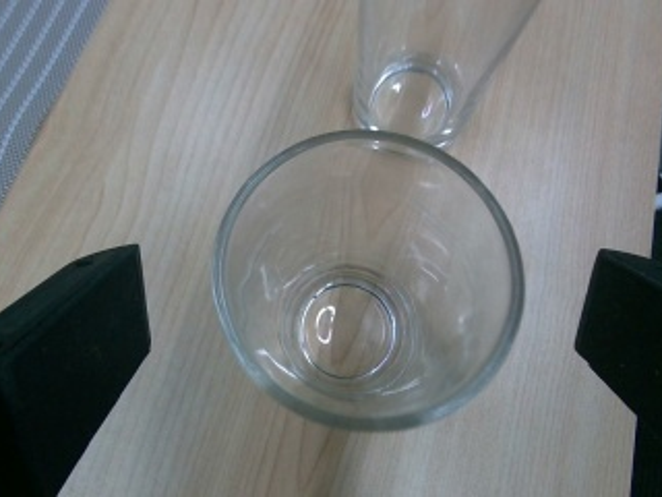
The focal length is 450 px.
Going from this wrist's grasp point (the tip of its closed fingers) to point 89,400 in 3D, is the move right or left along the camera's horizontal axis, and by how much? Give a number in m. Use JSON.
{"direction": "left", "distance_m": 0.045}

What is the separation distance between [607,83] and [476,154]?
0.265 ft

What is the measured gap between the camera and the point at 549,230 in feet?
0.692

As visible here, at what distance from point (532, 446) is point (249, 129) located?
0.633 ft

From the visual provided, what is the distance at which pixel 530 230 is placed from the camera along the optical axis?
0.211 meters

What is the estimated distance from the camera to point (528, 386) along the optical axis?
0.192m

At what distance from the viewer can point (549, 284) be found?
20.4cm

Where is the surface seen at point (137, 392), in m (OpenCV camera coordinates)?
(-0.084, 0.062, 0.191)

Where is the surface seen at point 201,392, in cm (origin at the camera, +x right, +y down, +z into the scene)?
(-5.6, 6.2, 19.1)

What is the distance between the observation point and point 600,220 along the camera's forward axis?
212 millimetres

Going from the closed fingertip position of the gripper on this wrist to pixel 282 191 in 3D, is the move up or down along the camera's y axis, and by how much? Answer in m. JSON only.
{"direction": "up", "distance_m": 0.021}

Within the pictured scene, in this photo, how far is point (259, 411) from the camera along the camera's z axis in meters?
0.189

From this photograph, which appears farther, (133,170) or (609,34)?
(609,34)

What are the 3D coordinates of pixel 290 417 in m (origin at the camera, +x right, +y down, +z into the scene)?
(-0.017, 0.071, 0.188)

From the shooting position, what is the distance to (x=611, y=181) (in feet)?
0.715

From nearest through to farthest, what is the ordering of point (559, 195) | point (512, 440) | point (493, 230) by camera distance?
1. point (493, 230)
2. point (512, 440)
3. point (559, 195)

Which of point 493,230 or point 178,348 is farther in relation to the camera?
point 178,348

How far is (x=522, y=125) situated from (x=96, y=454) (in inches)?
9.76

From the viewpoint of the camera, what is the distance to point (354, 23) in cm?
24.4

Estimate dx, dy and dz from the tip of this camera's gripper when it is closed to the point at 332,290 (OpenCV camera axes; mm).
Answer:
(-7, 12, 86)

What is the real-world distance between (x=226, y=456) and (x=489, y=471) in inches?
4.25

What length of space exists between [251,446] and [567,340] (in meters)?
0.143

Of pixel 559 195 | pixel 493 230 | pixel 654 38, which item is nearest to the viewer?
pixel 493 230

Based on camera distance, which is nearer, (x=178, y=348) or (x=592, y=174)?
(x=178, y=348)

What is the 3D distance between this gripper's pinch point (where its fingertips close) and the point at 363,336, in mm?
88

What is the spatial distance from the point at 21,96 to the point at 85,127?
0.137 feet

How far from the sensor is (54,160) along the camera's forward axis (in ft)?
0.724
